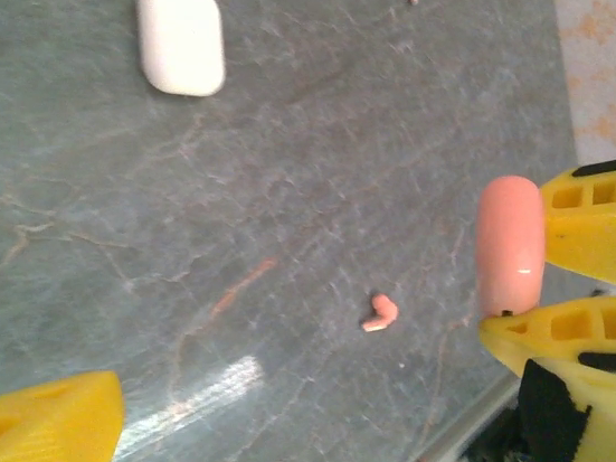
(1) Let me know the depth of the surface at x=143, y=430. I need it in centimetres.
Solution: Somewhere near 22.8 centimetres.
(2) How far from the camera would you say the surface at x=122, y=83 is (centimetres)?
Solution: Depth: 22.5 centimetres.
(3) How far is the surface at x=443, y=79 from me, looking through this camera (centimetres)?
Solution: Its depth is about 40.5 centimetres.
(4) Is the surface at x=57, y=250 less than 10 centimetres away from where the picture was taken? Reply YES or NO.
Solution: NO
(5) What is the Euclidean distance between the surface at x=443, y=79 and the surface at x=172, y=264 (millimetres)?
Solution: I get 305 millimetres.
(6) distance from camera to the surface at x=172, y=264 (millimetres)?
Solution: Maybe 240 millimetres.
